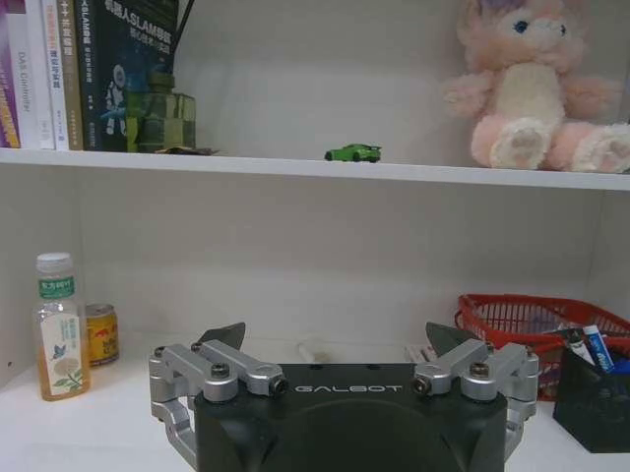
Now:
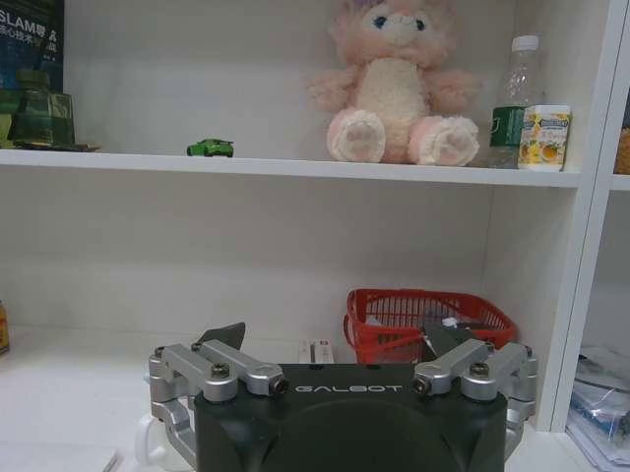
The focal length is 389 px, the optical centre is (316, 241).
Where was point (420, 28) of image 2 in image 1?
[563, 32]
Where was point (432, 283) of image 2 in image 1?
[536, 289]
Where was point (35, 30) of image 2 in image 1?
[156, 33]
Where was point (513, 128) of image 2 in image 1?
out of view
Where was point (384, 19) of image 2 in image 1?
[525, 23]
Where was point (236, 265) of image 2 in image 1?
[339, 271]
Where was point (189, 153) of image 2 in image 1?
[328, 158]
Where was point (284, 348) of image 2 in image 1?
[388, 354]
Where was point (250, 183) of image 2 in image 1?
[358, 187]
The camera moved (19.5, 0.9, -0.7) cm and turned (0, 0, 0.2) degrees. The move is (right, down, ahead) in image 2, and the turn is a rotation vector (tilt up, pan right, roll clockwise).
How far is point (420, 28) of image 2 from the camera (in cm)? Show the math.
Match in image 1: (563, 32)
Lens distortion: small
With the camera's turn undone = (563, 32) rotated by (0, 0, -0.2) degrees = (562, 31)
Parallax in x = 562 - 420 = 142 px
Pixels from centre = 562 - 316 = 246 px
Depth = (focal length * move right - pixels from centre * move ahead) / parallax = (389 * 19.5 - 246 * (-0.7)) / 142 = (7585.5 - (-172.2)) / 142 = 7757.7 / 142 = 54.6 cm
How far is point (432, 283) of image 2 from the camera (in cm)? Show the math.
Match in image 1: (536, 289)
Lens distortion: small
With the camera's turn undone = (536, 289) rotated by (0, 0, -0.2) degrees = (536, 288)
Parallax in x = 536 - 432 = 104 px
Pixels from centre = 536 - 316 = 220 px
Depth = (focal length * move right - pixels from centre * move ahead) / parallax = (389 * 19.5 - 220 * (-0.7)) / 104 = (7585.5 - (-154)) / 104 = 7739.5 / 104 = 74.4 cm
